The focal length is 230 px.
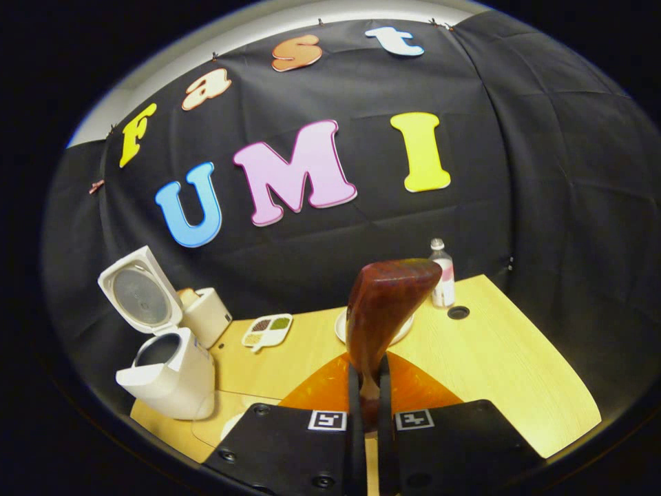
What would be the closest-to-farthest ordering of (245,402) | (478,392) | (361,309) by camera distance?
1. (361,309)
2. (478,392)
3. (245,402)

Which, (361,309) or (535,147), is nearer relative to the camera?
(361,309)

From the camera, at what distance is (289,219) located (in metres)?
0.696

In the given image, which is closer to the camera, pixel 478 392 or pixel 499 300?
pixel 478 392

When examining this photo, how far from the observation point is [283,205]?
68.7cm

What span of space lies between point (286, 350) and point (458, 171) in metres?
0.788

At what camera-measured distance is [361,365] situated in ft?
0.330

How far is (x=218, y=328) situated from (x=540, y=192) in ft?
4.018

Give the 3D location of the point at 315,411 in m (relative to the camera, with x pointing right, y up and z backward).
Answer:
(-0.010, -0.073, -0.065)

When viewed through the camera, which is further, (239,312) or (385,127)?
(239,312)

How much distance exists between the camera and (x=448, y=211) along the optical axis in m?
0.625

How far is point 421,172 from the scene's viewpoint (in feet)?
1.942

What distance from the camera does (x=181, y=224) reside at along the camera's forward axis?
2.386 ft

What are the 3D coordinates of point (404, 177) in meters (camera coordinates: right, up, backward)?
(0.215, 0.243, -0.606)

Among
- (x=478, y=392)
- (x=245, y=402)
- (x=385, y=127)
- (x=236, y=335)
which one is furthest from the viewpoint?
(x=236, y=335)

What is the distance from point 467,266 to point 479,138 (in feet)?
1.710

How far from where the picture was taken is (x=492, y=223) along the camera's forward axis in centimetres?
62.0

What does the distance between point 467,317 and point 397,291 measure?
0.468m

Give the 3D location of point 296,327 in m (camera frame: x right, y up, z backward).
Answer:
(-0.110, -0.268, -0.623)

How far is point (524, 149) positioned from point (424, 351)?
2.508 feet

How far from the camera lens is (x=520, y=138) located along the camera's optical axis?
44.1 cm

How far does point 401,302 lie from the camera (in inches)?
3.17

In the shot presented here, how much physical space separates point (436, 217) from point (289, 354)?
2.070 ft
